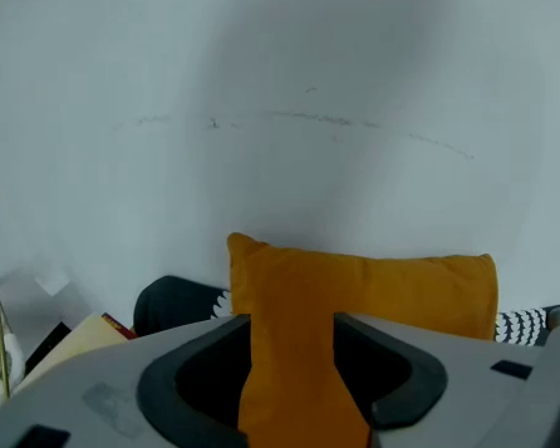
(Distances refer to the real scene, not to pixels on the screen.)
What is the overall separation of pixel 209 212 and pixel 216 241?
0.155ft

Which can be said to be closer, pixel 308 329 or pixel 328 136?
pixel 308 329

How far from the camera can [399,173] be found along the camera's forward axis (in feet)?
0.639

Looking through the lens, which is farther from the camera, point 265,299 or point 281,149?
point 281,149

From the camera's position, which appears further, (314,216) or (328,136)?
(314,216)

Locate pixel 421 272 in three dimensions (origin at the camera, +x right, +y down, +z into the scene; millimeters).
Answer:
(161, 57, 181)

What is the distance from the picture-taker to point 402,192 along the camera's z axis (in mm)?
203

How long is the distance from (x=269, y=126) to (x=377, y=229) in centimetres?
18.5

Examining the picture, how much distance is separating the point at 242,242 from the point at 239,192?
89 millimetres

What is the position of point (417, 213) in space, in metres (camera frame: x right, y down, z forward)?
(0.177, -0.013, 0.210)

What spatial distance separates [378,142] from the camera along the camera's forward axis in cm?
18.6

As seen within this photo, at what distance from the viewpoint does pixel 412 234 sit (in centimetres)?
22.2

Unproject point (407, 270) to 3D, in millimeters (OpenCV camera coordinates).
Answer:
(142, 53, 183)

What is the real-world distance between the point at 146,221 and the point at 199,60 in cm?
25.9

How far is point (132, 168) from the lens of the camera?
0.254 meters

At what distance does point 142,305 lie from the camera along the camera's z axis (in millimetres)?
321

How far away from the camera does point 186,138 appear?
0.222 m

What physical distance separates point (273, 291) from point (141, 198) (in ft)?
0.896

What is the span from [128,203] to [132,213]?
0.062 feet

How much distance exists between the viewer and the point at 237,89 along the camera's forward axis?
0.187 m

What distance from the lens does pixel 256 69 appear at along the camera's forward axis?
174 millimetres
